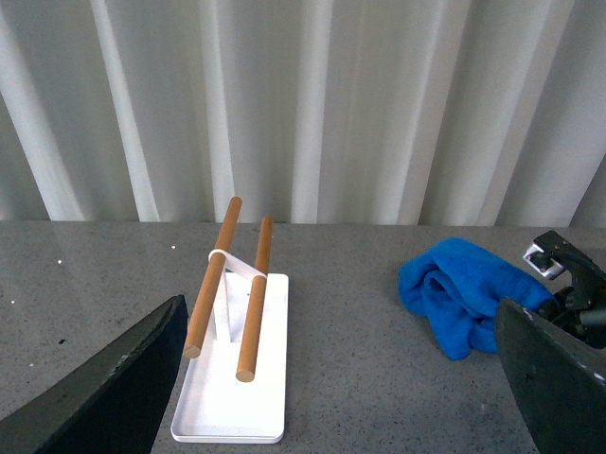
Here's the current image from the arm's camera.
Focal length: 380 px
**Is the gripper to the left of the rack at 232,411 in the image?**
No

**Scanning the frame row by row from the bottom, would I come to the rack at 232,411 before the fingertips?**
Yes

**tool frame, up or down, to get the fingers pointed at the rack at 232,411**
Down

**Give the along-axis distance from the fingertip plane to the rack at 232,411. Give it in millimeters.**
159 mm

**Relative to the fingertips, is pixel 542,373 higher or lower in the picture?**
Lower

